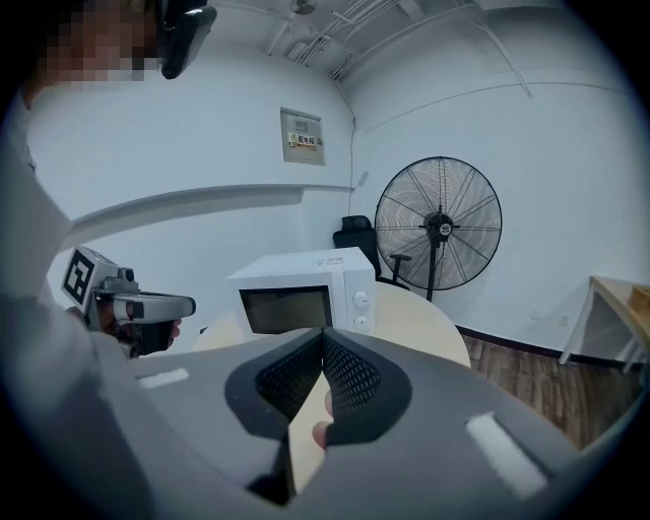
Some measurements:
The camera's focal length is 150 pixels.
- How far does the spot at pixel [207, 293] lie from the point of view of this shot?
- 1038 millimeters
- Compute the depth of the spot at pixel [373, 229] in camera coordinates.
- 1686 millimeters
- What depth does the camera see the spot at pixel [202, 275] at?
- 1008 millimeters
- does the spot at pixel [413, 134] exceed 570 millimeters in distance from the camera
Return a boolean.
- True
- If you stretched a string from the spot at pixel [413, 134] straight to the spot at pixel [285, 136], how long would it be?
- 1182 millimeters
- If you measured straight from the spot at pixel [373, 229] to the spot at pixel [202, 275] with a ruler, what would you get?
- 1715 millimeters
